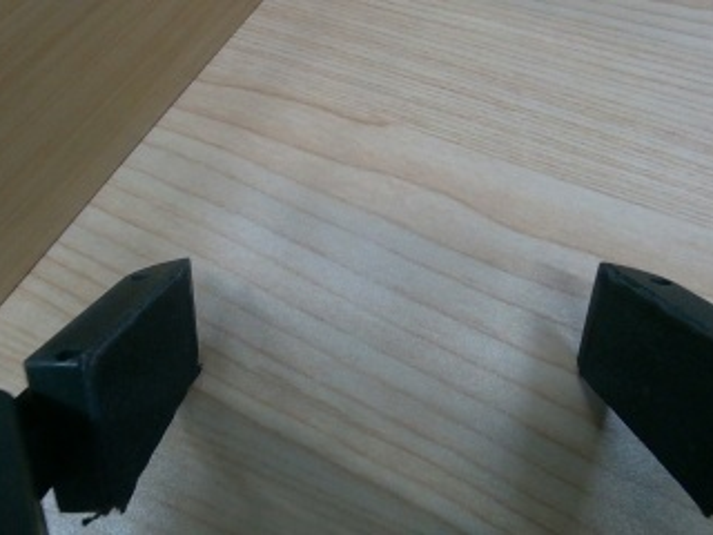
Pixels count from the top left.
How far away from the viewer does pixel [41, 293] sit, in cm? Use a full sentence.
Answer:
From the viewpoint of this photo, pixel [41, 293] is 11 cm away.
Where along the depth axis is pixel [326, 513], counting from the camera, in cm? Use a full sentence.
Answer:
Looking through the camera, pixel [326, 513] is about 9 cm away.
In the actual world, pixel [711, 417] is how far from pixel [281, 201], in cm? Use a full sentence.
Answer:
The direct distance between pixel [711, 417] and pixel [281, 201] works out to 9 cm.
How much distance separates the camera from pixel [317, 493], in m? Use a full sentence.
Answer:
The estimated depth of pixel [317, 493] from the camera is 0.09 m.
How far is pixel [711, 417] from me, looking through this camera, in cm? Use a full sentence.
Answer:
Pixel [711, 417] appears at a camera distance of 6 cm.
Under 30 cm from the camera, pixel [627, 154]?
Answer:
yes
